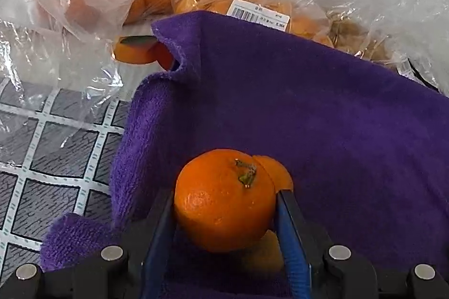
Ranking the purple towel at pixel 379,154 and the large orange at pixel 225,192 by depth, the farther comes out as the purple towel.
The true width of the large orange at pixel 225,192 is 3.6 cm.
